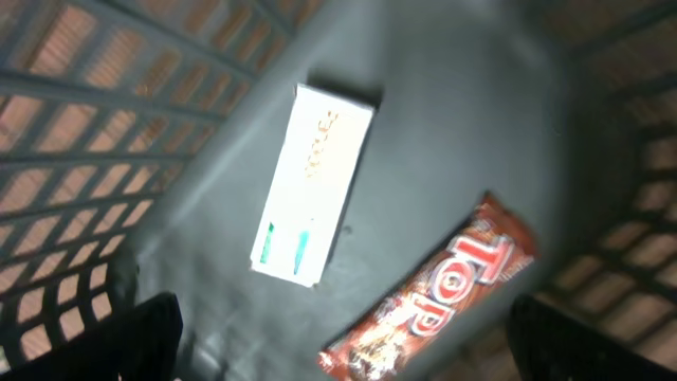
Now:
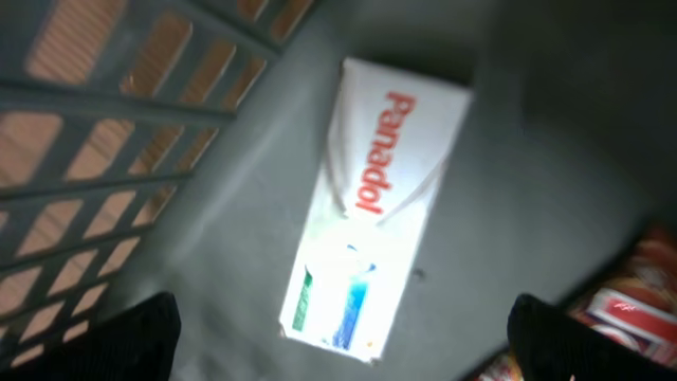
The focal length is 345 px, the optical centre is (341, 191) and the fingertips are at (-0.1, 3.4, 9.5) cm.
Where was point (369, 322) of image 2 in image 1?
[310, 256]
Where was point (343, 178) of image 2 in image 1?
[295, 160]
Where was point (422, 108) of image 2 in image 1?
[344, 117]
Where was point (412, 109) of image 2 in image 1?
[337, 118]
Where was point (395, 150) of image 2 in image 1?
[326, 144]
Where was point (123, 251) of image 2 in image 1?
[140, 210]
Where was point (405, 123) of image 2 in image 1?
[333, 126]
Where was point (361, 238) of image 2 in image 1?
[306, 199]
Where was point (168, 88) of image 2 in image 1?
[190, 100]
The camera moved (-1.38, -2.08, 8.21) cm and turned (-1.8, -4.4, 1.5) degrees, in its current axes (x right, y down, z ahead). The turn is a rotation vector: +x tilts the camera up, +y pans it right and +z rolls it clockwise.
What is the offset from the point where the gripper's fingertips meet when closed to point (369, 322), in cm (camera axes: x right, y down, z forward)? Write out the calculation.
Match in image 1: (310, 256)
Lens distortion: small
With the camera's turn undone = (310, 256) rotated by (1.8, 4.4, -1.5) degrees = (338, 245)
Disparity in y = 245 - 322 = -77 px
Pixels from centre = 245 - 191 = 54 px
Depth = (focal length · move down - pixels from centre · move ahead) / disparity = (345 · (-2.08) - 54 · 8.21) / (-77) = (-717.6 - 443.34) / (-77) = -1160.94 / (-77) = 15.1 cm
Right of the camera = (x - centre x) · depth / focal length = (369 - 341) · 15.1 / 345 = 1.2 cm
Down from the camera = (y - centre y) · depth / focal length = (322 - 191) · 15.1 / 345 = 5.7 cm
From the fingertips = (right, down, depth) - fingertips = (1.2, 5.7, 15.1) - (-0.1, 3.4, 9.5) = (1.3, 2.3, 5.6) cm
Between the fingers? no
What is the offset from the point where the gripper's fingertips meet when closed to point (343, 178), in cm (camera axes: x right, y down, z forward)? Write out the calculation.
Match in image 1: (295, 160)
Lens distortion: small
With the camera's turn undone = (295, 160) rotated by (1.8, 4.4, -1.5) degrees = (321, 150)
Disparity in y = 150 - 178 = -28 px
Pixels from centre = 150 - 191 = -41 px
Depth = (focal length · move down - pixels from centre · move ahead) / disparity = (345 · (-2.08) - (-41) · 8.21) / (-28) = (-717.6 - (-336.61)) / (-28) = -380.99 / (-28) = 13.6 cm
Right of the camera = (x - centre x) · depth / focal length = (343 - 341) · 13.6 / 345 = 0.1 cm
Down from the camera = (y - centre y) · depth / focal length = (178 - 191) · 13.6 / 345 = -0.5 cm
From the fingertips = (right, down, depth) - fingertips = (0.1, -0.5, 13.6) - (-0.1, 3.4, 9.5) = (0.2, -3.9, 4.1) cm
Between the fingers? no
